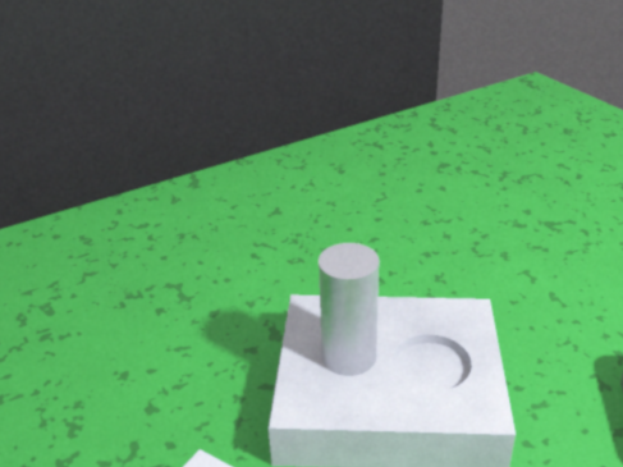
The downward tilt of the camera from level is 35 degrees.
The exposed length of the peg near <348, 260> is 2.7 in.
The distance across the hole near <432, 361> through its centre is 1.8 in.
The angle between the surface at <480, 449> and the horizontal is 90 degrees.
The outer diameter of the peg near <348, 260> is 1.3 in.
